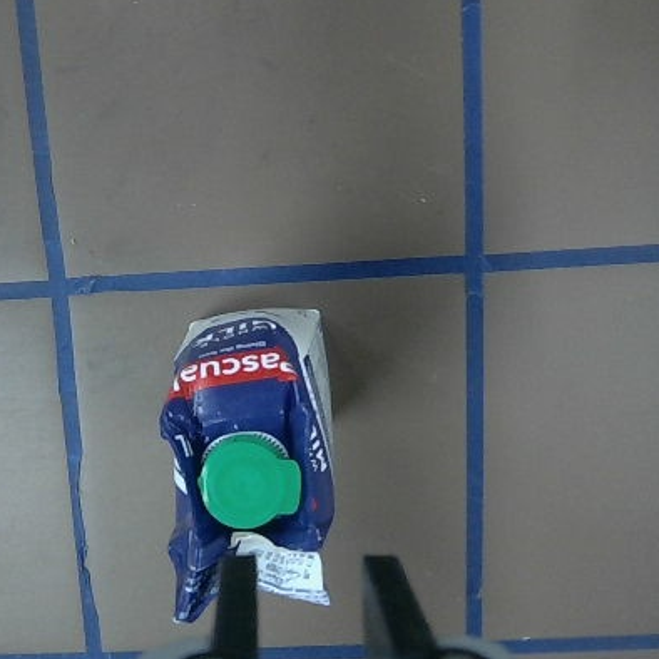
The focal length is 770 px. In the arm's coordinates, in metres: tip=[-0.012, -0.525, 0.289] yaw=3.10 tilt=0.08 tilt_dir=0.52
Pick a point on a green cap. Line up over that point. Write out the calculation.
Green cap: at (251, 484)
Spot straight below the gripper: (309, 452)
Gap right in the image ≈ -0.021 m
Gap up in the image ≈ -0.010 m
Image right, in the arm's axes = (cos(yaw), sin(yaw)) = (cos(3.10), sin(3.10)) = (-0.999, 0.042)
Image up, in the arm's axes = (-sin(yaw), cos(yaw)) = (-0.042, -0.999)
Move = gap right * image right + gap up * image up = -0.021 * (-0.999, 0.042) + (-0.010) * (-0.042, -0.999) = (0.021, 0.009) m
New position = tip + move = (-0.012, -0.525) + (0.021, 0.009) = (0.009, -0.516) m
Distance to move = sqrt(0.021^2 + 0.009^2) = 0.023 m
Lined up to begin with (within 0.02 m)? 0.023 >= 0.02, so no
